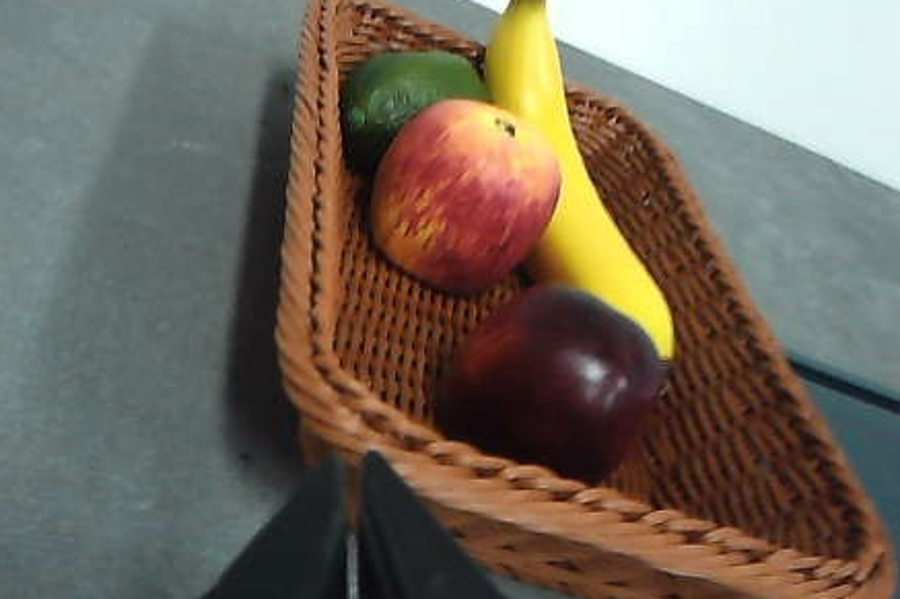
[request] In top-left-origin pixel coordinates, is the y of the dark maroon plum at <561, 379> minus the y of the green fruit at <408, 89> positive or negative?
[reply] positive
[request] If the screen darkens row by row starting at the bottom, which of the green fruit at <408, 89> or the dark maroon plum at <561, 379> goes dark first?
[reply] the dark maroon plum
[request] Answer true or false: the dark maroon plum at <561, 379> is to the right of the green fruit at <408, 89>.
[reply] true
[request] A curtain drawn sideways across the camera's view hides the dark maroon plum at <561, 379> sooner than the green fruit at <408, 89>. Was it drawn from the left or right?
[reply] right
